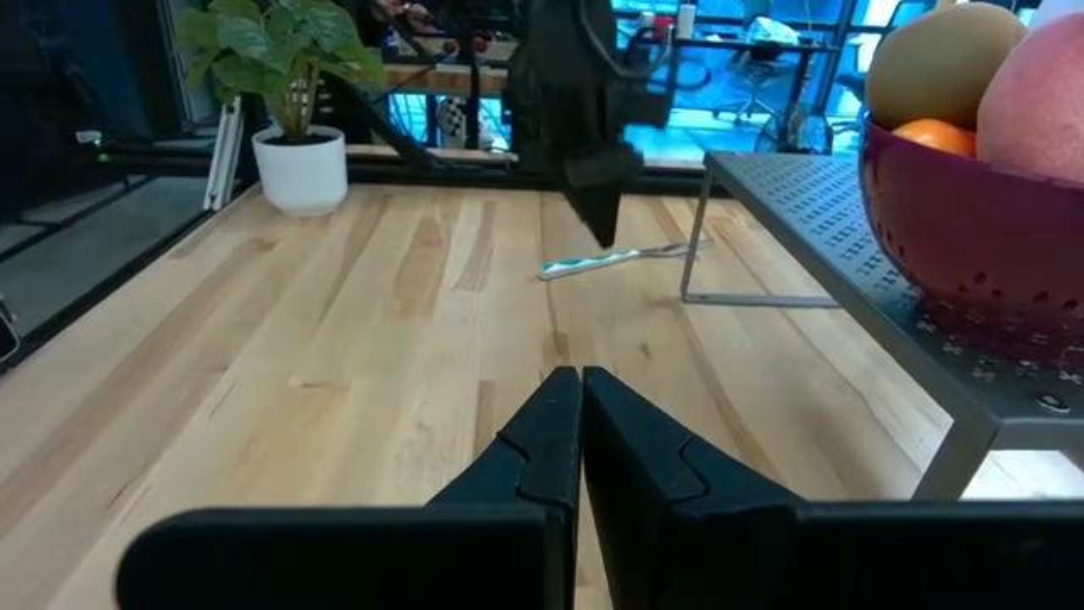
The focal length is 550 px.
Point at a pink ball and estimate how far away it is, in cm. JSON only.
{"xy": [1028, 134], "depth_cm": 15.6}
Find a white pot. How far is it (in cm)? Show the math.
Position in the image: (302, 170)
Edges: (259, 173), (345, 169)
Size in pixels = sqrt((345 - 259)^2 + (173 - 169)^2) = 86 px
True size: about 8.9 cm
Depth = focal length * true size / size in pixels = 550 * 8.9 / 86 = 56.9 cm
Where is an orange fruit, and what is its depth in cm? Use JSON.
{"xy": [932, 133], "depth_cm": 18.9}
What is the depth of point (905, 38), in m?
0.209
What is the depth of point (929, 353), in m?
0.203
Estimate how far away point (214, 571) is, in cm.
3.5
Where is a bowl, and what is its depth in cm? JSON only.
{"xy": [976, 222], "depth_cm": 16.8}
